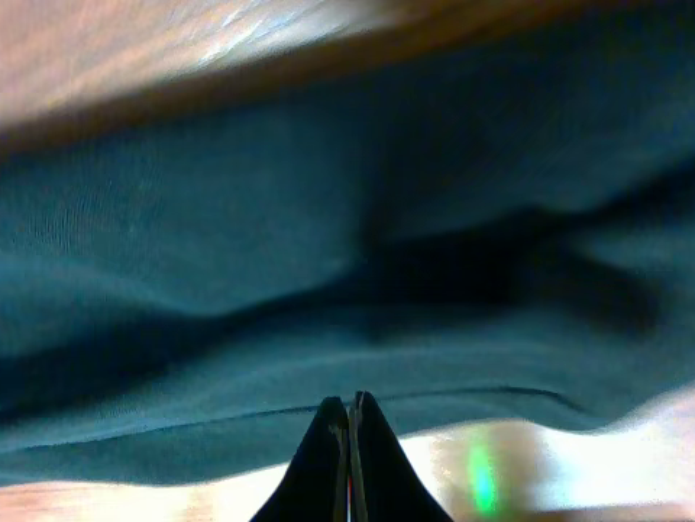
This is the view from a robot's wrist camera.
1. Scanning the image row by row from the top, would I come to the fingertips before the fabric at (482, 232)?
No.
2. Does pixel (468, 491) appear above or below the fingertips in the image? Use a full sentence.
In the image, pixel (468, 491) is below the fingertips.
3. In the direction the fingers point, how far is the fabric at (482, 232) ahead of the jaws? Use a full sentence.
Along the gripper's pointing direction, the fabric lies ahead of the fingertips by 2 inches.
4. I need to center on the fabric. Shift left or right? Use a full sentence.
To bring the tool in line with the fabric, nudge it right.
